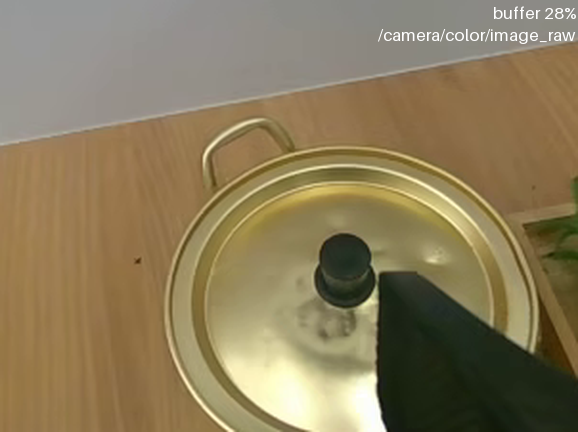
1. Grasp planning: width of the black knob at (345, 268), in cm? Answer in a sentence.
The physical width of the black knob at (345, 268) comes out to 2.5 cm.
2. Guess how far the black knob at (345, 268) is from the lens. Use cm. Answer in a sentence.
Measured from the camera, the black knob at (345, 268) is 32.5 cm away.
